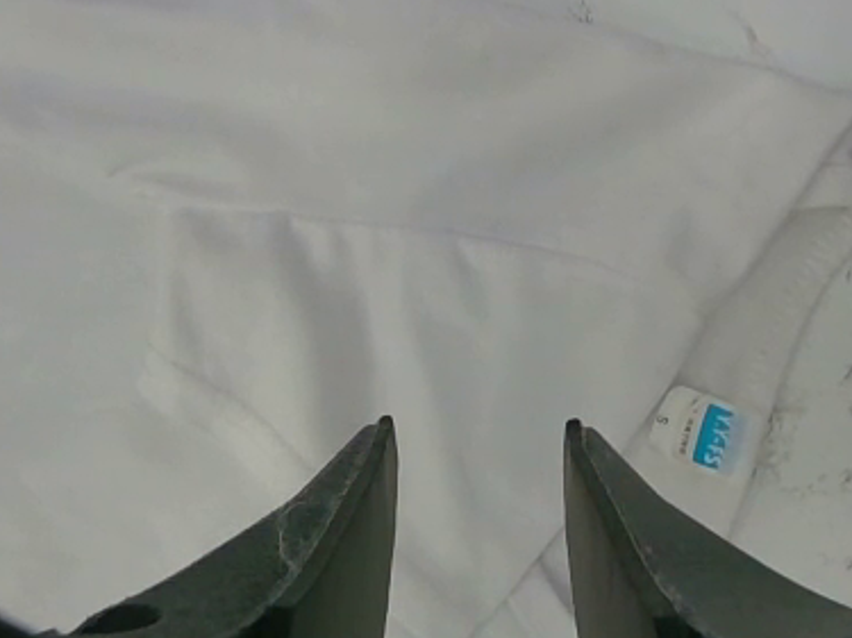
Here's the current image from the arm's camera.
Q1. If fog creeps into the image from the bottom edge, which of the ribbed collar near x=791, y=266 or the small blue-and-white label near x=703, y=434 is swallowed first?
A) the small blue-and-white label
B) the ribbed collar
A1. A

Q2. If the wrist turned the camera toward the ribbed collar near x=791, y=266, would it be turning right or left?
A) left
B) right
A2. B

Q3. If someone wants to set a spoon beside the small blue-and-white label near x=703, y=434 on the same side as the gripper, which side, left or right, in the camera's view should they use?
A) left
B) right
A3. A

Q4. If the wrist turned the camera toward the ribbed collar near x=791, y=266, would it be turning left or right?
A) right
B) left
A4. A

